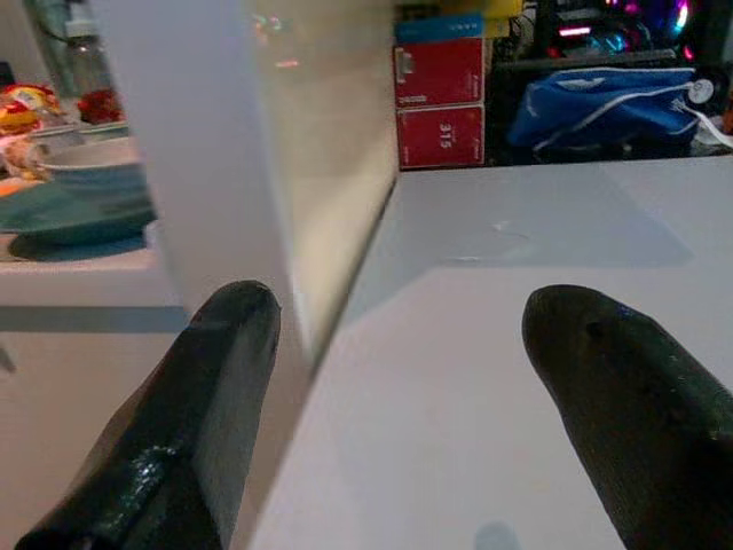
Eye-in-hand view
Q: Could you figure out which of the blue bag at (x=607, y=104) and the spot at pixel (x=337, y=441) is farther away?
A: The blue bag at (x=607, y=104) sits farther back.
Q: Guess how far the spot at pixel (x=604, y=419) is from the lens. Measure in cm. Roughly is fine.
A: It's roughly 8cm from the lens.
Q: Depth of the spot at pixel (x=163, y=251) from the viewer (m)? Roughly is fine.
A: Roughly 0.32m.
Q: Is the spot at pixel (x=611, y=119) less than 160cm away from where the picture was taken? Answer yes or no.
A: Yes.
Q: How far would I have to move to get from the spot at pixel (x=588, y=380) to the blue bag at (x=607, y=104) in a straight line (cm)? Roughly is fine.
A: Approximately 84cm.
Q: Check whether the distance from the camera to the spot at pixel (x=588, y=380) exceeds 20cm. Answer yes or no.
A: No.
